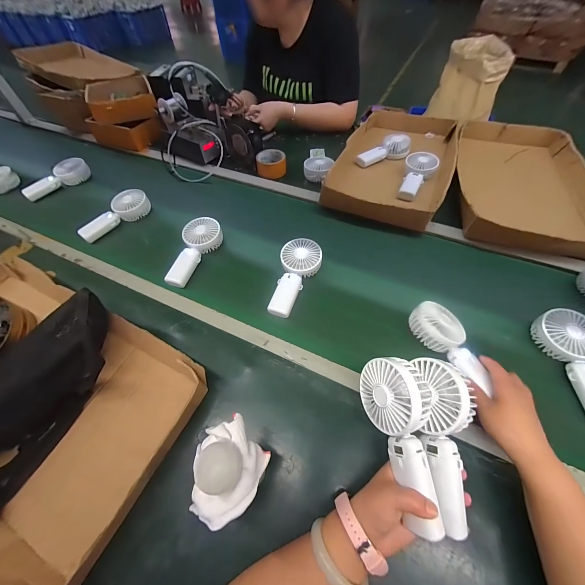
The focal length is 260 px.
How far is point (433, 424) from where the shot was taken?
0.310 m

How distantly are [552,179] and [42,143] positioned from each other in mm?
1716

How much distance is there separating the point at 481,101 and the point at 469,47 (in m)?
0.321

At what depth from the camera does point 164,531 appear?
34.0 cm

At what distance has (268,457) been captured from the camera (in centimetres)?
30.2

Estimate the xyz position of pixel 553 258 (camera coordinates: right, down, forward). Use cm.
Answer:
(55.1, -7.2, 55.6)

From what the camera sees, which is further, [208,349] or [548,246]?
[548,246]

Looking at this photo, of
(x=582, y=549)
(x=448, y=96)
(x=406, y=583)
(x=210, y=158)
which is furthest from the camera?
(x=448, y=96)

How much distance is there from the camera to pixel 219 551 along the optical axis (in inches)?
12.89

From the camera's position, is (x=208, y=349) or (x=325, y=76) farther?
(x=325, y=76)

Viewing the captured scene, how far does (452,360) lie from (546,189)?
66.7 cm

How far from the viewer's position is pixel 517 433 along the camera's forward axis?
0.320m

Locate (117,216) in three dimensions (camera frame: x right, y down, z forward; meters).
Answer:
(-0.449, -0.194, 0.676)

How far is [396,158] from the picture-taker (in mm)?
808

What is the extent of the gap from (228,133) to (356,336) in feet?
2.286

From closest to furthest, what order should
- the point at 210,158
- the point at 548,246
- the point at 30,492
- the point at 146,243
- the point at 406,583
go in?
1. the point at 406,583
2. the point at 30,492
3. the point at 548,246
4. the point at 146,243
5. the point at 210,158

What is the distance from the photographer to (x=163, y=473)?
0.373m

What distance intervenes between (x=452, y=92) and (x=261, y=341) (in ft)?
5.880

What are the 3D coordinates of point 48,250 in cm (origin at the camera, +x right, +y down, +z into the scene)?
(-57.8, -10.1, 62.4)

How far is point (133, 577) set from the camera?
31.6 cm

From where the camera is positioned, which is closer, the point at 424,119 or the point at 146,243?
the point at 146,243

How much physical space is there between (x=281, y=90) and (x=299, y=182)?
1.457ft

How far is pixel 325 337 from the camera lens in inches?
21.75
